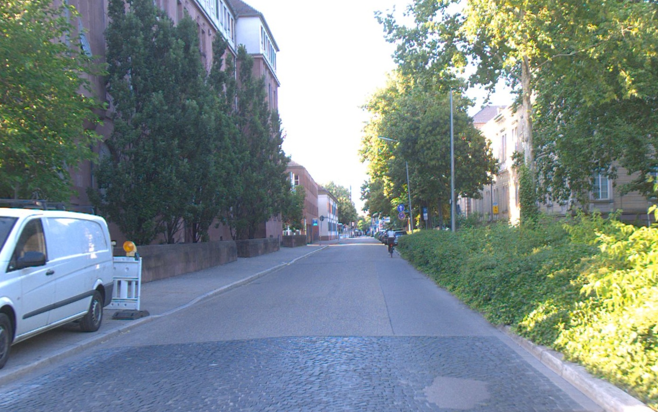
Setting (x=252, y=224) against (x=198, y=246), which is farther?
(x=252, y=224)

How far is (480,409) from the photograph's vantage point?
699 centimetres

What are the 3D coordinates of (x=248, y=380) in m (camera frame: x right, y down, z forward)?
(-0.91, 1.89, 8.65)

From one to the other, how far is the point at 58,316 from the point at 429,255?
18.8m

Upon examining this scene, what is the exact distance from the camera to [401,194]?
73.0 m

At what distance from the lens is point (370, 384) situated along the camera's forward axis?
8.24 metres

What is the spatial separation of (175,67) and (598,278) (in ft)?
64.1

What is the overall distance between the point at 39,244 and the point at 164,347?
2.53 metres

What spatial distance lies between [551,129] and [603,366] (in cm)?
3903

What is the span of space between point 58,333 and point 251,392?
430cm

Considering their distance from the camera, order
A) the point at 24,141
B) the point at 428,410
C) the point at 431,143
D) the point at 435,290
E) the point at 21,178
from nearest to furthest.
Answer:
1. the point at 428,410
2. the point at 24,141
3. the point at 21,178
4. the point at 435,290
5. the point at 431,143

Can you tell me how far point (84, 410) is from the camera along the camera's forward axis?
764 cm

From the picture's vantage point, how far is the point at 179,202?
2710cm

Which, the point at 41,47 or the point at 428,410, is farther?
the point at 41,47

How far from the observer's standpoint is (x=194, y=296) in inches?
832

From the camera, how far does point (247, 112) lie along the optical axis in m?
49.9

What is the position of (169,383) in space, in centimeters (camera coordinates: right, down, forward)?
(-183, 195, 880)

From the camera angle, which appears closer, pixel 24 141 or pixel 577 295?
pixel 577 295

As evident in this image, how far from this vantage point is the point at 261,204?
178 feet

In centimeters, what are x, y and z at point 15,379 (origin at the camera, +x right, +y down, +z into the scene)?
(-370, 196, 917)

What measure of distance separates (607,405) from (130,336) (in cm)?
898

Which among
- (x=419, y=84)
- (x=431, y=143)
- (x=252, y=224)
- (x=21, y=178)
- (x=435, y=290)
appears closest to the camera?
(x=21, y=178)

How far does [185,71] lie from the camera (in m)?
27.6
